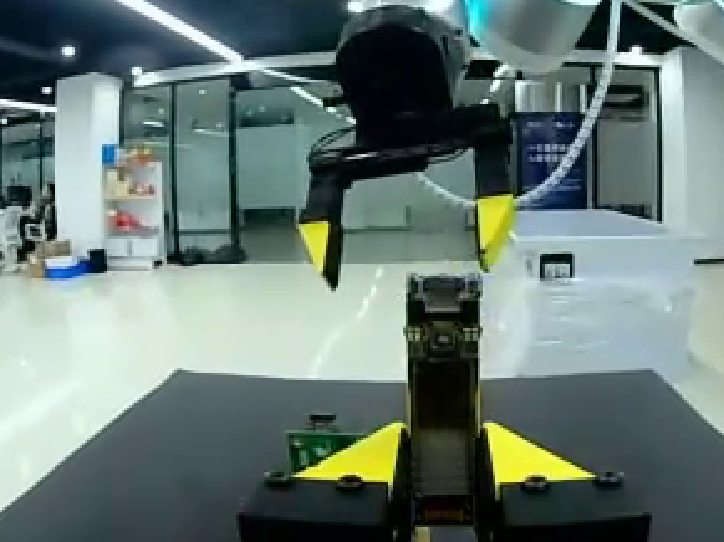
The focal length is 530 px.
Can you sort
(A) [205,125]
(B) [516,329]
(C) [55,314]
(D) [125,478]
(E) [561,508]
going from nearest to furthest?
(E) [561,508] → (D) [125,478] → (B) [516,329] → (C) [55,314] → (A) [205,125]

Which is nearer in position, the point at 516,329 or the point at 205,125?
the point at 516,329

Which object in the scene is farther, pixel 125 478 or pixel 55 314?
pixel 55 314

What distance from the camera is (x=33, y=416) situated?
217.1cm

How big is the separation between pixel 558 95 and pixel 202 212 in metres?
4.171

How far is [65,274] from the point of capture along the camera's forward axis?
17.379ft

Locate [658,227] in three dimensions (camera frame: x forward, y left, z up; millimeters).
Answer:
(2463, -1564, 218)

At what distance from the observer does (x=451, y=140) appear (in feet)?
1.059

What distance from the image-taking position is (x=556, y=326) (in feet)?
7.260

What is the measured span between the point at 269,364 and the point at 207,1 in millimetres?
3179

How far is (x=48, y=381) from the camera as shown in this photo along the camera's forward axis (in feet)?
8.551

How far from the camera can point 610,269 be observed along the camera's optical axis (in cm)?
216.6

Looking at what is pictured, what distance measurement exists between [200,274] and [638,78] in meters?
5.323

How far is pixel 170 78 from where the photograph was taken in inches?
228.63

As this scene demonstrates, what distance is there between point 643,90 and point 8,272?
7948 millimetres

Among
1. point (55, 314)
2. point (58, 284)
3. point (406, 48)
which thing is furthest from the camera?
point (58, 284)

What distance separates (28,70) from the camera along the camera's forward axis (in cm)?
519.1

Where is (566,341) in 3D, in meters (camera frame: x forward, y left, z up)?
(2.218, -0.906, -0.331)

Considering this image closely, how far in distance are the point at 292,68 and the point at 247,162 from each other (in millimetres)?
1199

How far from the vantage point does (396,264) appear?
5.298 metres

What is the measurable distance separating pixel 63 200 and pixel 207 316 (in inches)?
122.81

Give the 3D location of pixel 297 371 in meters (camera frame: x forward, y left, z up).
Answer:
(2.820, 0.362, -0.547)

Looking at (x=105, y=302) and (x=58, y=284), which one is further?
(x=58, y=284)
